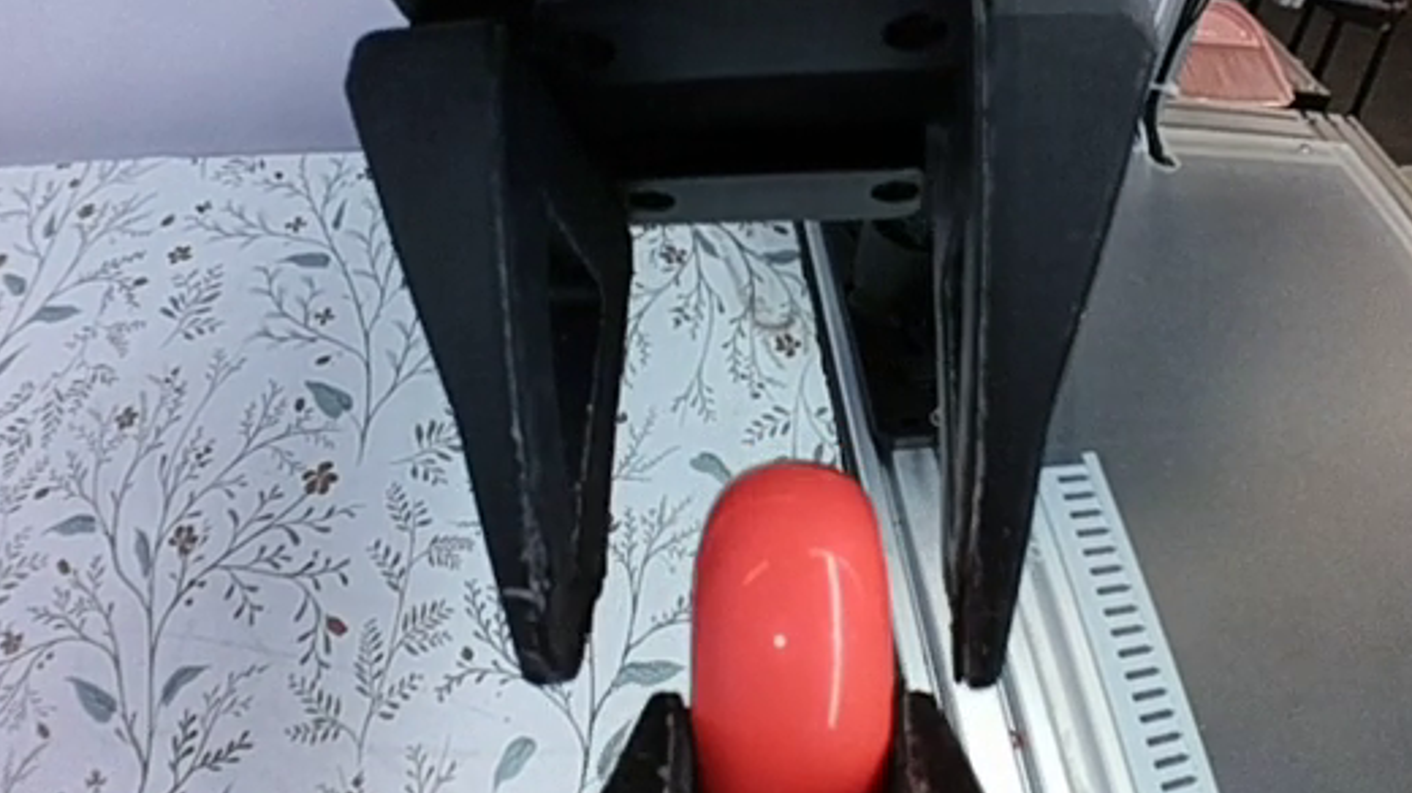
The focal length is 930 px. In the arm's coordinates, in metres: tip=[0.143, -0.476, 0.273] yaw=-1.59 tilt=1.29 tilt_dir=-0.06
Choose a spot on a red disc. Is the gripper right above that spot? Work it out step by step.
Red disc: at (791, 601)
Where the gripper would land: (790, 730)
Gap right in the picture ≈ -0.002 m
Gap up in the picture ≈ 0.006 m
Picture right, in the arm's axes = (cos(yaw), sin(yaw)) = (cos(-1.59), sin(-1.59)) = (-0.019, -1.000)
Picture up, in the arm's axes = (-sin(yaw), cos(yaw)) = (1.000, -0.019)
Move = gap right × picture right + gap up × picture up = -0.002 × (-0.019, -1.000) + 0.006 × (1.000, -0.019) = (0.006, 0.002) m
Target = tip + move = (0.143, -0.476) + (0.006, 0.002) = (0.149, -0.474) m
Distance to move = √(0.006² + 0.002²) = 0.006 m
Lined up (within 0.02 m)? 0.006 < 0.02, so yes
